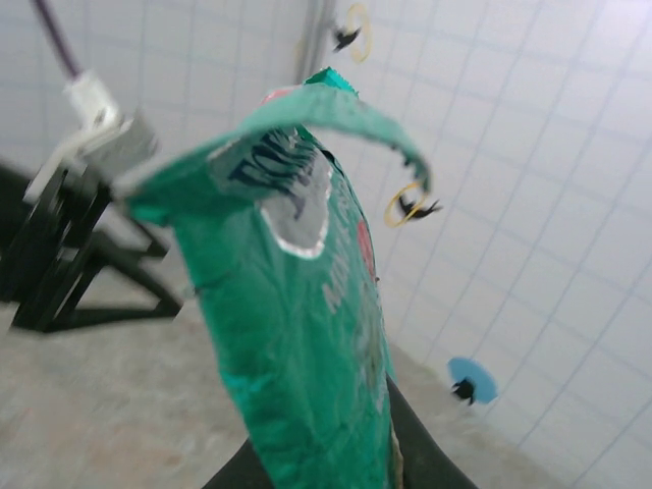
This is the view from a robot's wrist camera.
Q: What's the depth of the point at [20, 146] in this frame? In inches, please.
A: I'd say 24 in.
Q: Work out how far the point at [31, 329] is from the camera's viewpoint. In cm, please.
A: The camera is 21 cm from the point at [31, 329].
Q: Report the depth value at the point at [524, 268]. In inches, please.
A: Around 23 in.
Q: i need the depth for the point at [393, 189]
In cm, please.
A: The depth is 74 cm.
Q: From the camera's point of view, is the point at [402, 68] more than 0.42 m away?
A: yes
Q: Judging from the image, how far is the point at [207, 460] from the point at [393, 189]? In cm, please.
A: Just about 52 cm.
